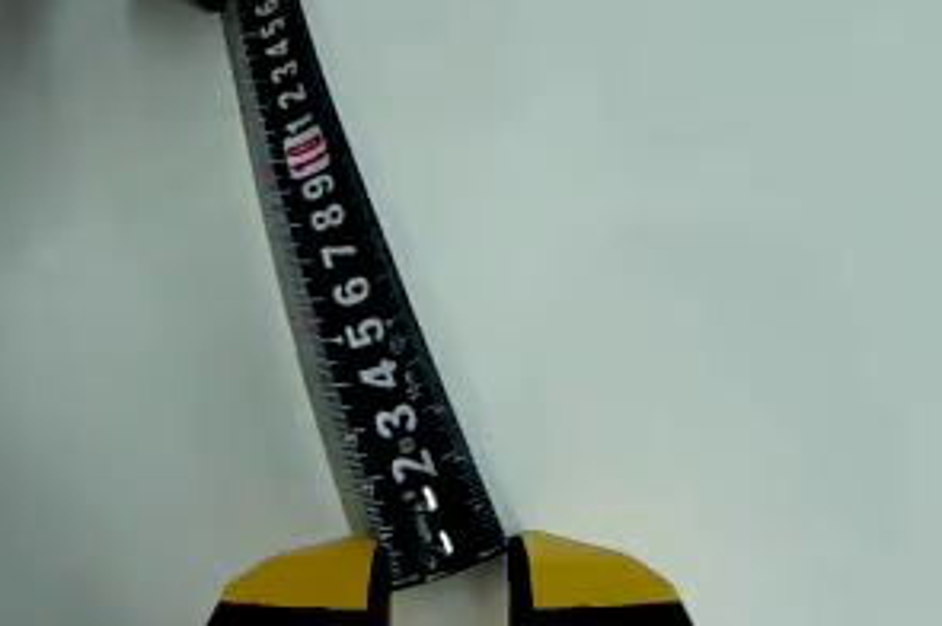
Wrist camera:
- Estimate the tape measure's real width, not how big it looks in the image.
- 2.5 cm
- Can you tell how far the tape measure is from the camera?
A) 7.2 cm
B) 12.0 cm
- B
